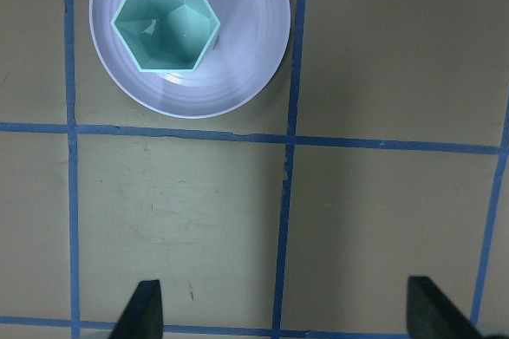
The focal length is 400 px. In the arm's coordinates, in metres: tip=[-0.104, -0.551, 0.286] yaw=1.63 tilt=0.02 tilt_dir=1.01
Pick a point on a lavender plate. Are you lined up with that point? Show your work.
Lavender plate: at (252, 54)
Where the gripper would land: (258, 160)
Gap right in the picture ≈ -0.004 m
Gap up in the picture ≈ 0.117 m
Picture right, in the arm's axes = (cos(yaw), sin(yaw)) = (cos(1.63), sin(1.63)) = (-0.059, 0.998)
Picture up, in the arm's axes = (-sin(yaw), cos(yaw)) = (-0.998, -0.059)
Move = gap right × picture right + gap up × picture up = -0.004 × (-0.059, 0.998) + 0.117 × (-0.998, -0.059) = (-0.117, -0.011) m
Target = tip + move = (-0.104, -0.551) + (-0.117, -0.011) = (-0.221, -0.562) m
Distance to move = √((-0.117)² + (-0.011)²) = 0.118 m
Lined up (within 0.02 m)? 0.118 ≥ 0.02, so no
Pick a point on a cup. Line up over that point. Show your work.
Cup: at (166, 24)
Where the gripper would land: (258, 160)
Gap right in the picture ≈ -0.094 m
Gap up in the picture ≈ 0.150 m
Picture right, in the arm's axes = (cos(yaw), sin(yaw)) = (cos(1.63), sin(1.63)) = (-0.059, 0.998)
Picture up, in the arm's axes = (-sin(yaw), cos(yaw)) = (-0.998, -0.059)
Move = gap right × picture right + gap up × picture up = -0.094 × (-0.059, 0.998) + 0.150 × (-0.998, -0.059) = (-0.144, -0.103) m
Target = tip + move = (-0.104, -0.551) + (-0.144, -0.103) = (-0.248, -0.654) m
Distance to move = √((-0.144)² + (-0.103)²) = 0.177 m
Lined up before moving (within 0.02 m)? 0.177 ≥ 0.02, so no
